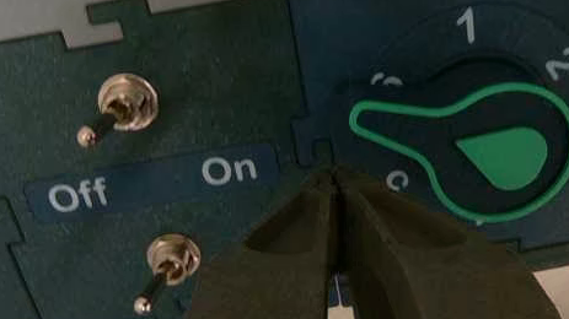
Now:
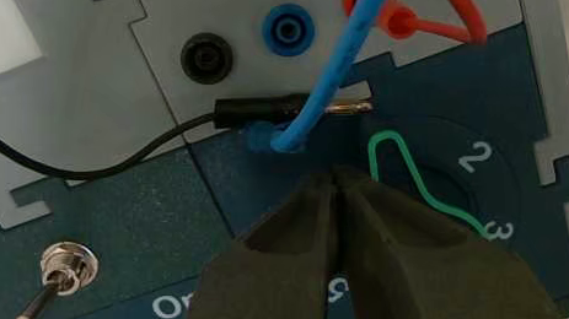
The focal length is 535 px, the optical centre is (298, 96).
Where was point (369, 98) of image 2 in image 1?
out of view
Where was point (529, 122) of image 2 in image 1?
out of view
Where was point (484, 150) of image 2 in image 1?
out of view
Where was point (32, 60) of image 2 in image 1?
out of view
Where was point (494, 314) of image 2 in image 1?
on the gripper
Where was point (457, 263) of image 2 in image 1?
on the gripper
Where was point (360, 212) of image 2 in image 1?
on the gripper
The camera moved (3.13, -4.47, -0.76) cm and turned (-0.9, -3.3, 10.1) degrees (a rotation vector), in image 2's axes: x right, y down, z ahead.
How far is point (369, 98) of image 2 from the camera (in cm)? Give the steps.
In image 1: out of view, so can't triangulate
Estimated depth ≈ 15.1 cm
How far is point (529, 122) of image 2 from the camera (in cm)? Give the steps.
In image 1: out of view, so can't triangulate
Estimated depth ≈ 15.8 cm
